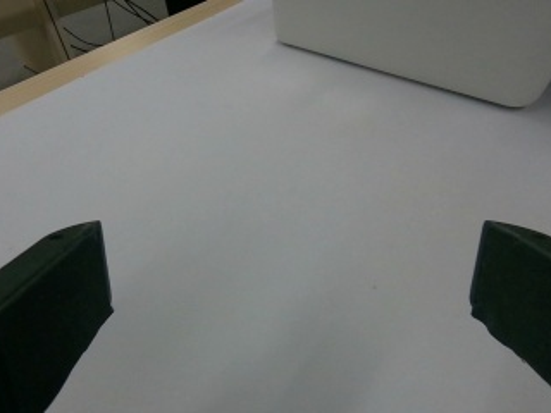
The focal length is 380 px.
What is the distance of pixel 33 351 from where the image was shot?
0.06m

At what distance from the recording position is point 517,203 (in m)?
0.25

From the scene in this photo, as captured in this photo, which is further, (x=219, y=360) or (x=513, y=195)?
(x=513, y=195)

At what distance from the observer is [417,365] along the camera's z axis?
7.05 inches

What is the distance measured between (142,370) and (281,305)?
7.6 cm

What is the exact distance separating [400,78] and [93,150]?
0.29 meters

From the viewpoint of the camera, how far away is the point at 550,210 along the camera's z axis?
24.7 cm

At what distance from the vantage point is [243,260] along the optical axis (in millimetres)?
221

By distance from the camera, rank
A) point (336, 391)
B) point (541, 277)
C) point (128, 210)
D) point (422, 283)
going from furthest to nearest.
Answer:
point (128, 210) > point (422, 283) > point (336, 391) > point (541, 277)

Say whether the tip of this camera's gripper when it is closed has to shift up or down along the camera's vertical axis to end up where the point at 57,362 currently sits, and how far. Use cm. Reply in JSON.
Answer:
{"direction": "down", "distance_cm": 2.1}

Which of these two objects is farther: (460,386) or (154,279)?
(154,279)

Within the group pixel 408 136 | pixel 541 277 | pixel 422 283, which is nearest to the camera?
pixel 541 277

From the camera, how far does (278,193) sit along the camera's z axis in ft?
0.85

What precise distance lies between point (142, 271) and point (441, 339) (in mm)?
165

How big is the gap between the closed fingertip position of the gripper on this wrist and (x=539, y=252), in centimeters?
6.1

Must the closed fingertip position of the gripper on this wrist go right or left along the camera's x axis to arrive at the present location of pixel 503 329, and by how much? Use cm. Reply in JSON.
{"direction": "right", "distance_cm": 4.8}

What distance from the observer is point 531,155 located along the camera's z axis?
286 millimetres

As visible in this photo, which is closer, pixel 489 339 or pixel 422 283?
pixel 489 339

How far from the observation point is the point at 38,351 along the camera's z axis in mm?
62

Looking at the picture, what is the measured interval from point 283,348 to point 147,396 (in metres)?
0.07

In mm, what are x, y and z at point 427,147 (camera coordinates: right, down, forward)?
(118, -46, 294)

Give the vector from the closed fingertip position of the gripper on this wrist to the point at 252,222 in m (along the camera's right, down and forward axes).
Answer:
(-0.020, 0.003, 0.128)

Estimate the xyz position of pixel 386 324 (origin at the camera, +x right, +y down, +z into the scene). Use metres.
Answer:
(0.057, 0.060, 0.194)

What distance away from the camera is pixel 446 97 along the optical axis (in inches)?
13.52

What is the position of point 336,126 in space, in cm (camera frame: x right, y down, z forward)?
(5.1, -6.7, 31.5)

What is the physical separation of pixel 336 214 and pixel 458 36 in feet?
0.61

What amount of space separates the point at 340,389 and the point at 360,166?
16.1 cm
